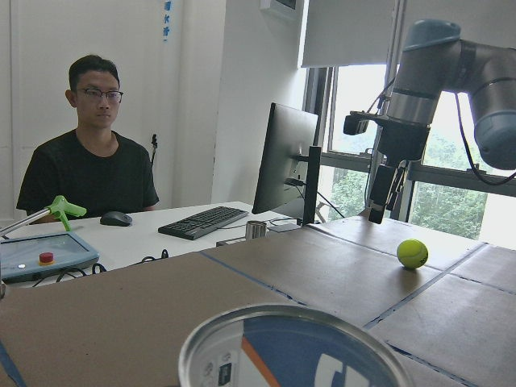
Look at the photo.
The ball width? (in inches)
2.5
Depth to the ball, please. (in inches)
33.1
